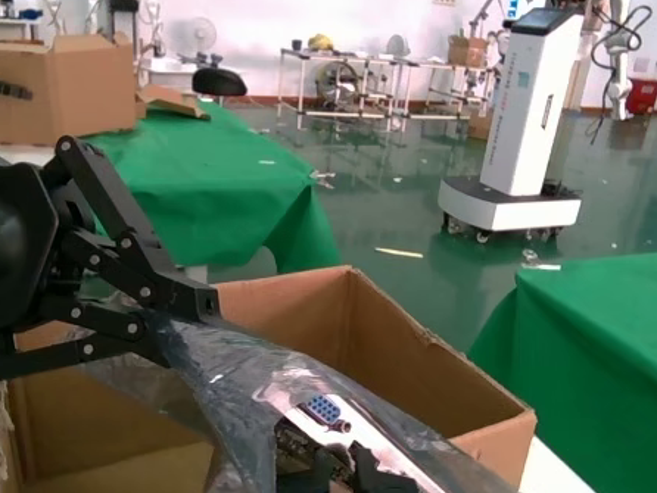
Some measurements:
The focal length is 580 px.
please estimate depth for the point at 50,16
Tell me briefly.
444 centimeters, roughly.
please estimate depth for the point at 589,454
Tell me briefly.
87 centimeters, roughly.
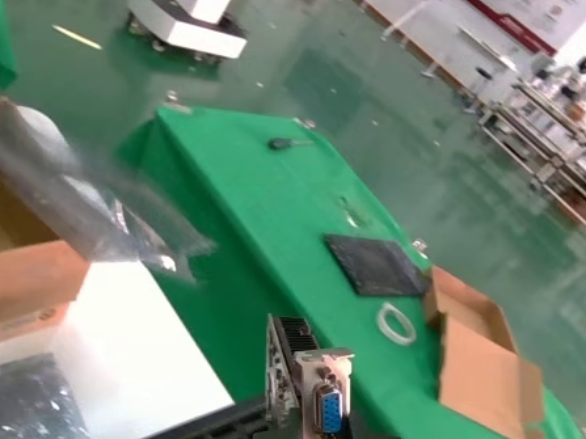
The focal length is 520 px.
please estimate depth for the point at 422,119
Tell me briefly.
551 centimeters, roughly.
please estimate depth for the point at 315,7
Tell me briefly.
642 centimeters, roughly.
